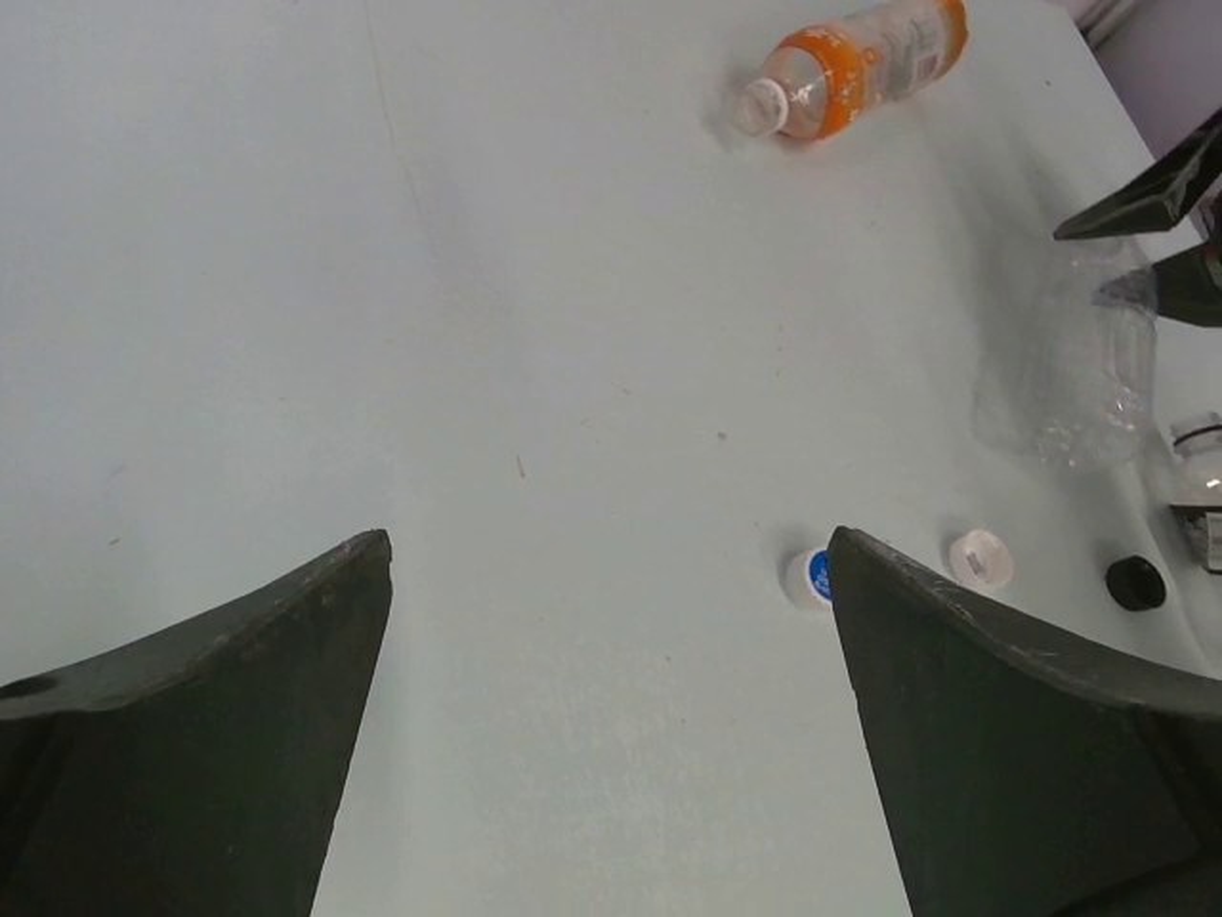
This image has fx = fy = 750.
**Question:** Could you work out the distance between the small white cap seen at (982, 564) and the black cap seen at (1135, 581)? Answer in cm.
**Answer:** Measured in 3D, the distance from the small white cap seen at (982, 564) to the black cap seen at (1135, 581) is 10.0 centimeters.

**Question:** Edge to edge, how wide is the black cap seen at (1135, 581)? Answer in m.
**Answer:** Width-wise, the black cap seen at (1135, 581) comes in at 0.032 meters.

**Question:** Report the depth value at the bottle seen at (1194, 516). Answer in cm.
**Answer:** Along the camera's viewing axis, the bottle seen at (1194, 516) is 44.5 centimeters out.

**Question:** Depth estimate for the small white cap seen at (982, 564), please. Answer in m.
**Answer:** The small white cap seen at (982, 564) appears at a camera distance of 0.391 meters.

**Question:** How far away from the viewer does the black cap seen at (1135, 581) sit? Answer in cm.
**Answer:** Looking through the camera, the black cap seen at (1135, 581) is about 41.2 centimeters away.

